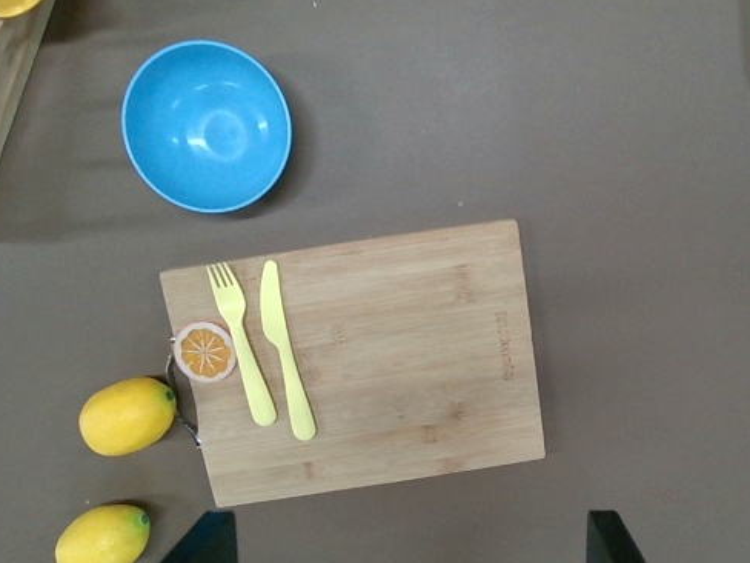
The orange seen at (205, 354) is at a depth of 0.550 m.
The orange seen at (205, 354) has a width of 0.056 m.
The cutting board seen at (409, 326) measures 0.321 m across.
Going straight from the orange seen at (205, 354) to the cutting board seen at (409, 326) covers 0.191 m.
